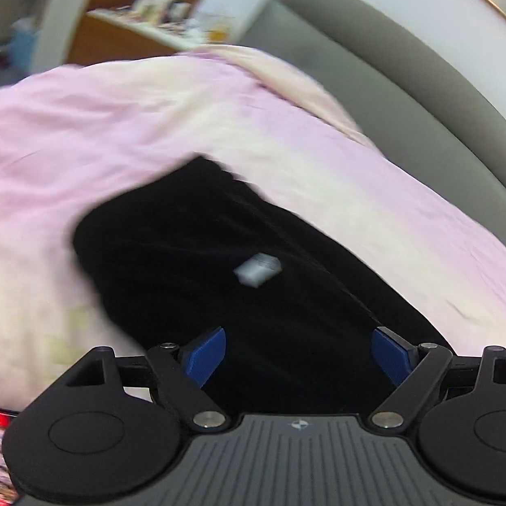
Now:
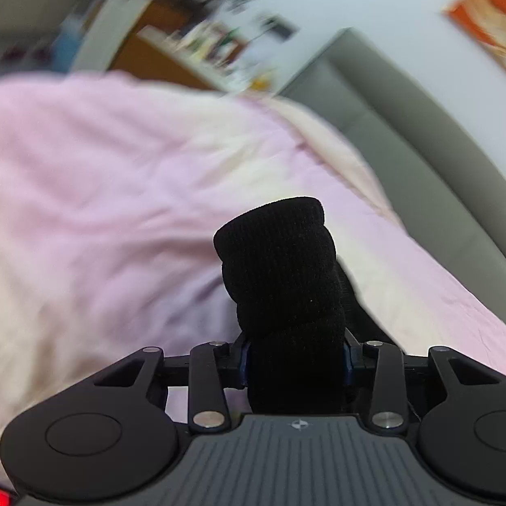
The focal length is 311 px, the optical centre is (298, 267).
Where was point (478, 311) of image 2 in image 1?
[463, 224]
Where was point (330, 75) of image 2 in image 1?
[285, 14]
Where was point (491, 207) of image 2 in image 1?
[468, 121]
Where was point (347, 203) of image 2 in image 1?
[307, 131]
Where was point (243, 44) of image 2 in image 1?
[196, 2]
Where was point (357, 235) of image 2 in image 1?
[317, 159]
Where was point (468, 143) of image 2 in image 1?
[436, 61]
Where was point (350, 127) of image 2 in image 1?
[312, 61]
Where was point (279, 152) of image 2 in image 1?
[232, 96]
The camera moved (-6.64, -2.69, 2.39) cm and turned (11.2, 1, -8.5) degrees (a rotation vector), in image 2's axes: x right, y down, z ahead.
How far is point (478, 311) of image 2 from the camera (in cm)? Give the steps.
Same point in image 1: (463, 224)
Lens distortion: too large to triangulate
Estimated depth: about 83.5 cm
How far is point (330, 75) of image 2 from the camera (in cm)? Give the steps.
Same point in image 1: (285, 14)
Lens distortion: too large to triangulate
Estimated depth: about 112.7 cm
